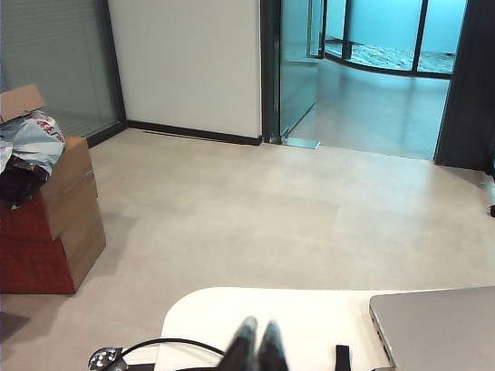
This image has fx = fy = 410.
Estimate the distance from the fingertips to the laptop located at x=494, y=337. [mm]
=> 360 mm
